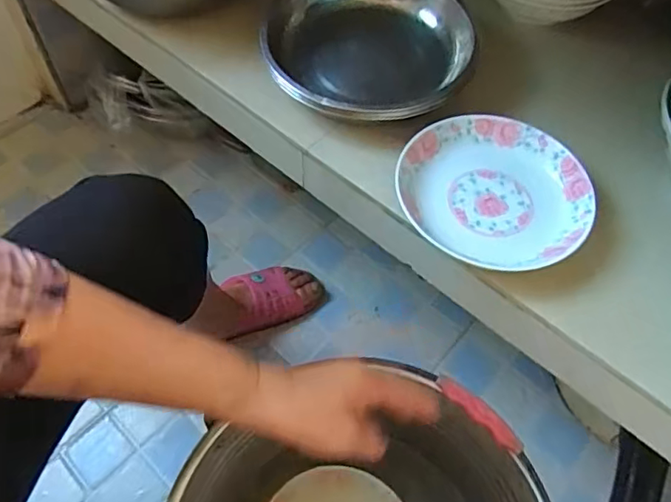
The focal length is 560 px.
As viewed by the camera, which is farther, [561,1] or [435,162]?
[561,1]

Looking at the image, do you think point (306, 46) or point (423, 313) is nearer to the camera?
point (306, 46)

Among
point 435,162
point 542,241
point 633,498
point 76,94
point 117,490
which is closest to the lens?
point 542,241

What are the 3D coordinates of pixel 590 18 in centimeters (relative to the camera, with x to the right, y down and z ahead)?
(34.6, -31.5, 73.9)

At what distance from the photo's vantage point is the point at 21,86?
42.32 inches

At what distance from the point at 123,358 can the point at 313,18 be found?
1.527 ft

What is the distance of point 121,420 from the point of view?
781mm

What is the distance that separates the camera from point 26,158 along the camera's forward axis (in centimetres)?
105.4

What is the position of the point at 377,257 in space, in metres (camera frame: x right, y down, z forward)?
(0.073, 0.010, 0.950)

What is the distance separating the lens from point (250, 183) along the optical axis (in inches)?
39.49

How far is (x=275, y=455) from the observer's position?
2.061 feet

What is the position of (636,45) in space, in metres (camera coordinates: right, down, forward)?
(0.392, -0.268, 0.712)

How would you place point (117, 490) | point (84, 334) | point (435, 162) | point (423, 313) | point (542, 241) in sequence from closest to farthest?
point (84, 334) → point (542, 241) → point (435, 162) → point (117, 490) → point (423, 313)

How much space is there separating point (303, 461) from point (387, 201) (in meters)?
0.309

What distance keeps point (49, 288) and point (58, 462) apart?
0.527 metres

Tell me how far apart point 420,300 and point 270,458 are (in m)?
0.381

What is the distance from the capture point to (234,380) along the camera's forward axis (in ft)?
1.211

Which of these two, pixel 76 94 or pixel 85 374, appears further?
pixel 76 94

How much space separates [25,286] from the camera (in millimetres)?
328

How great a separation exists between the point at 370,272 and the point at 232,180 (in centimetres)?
30.3

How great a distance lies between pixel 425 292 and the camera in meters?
0.909

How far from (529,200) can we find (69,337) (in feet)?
1.316

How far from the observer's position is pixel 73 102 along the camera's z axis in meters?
1.084
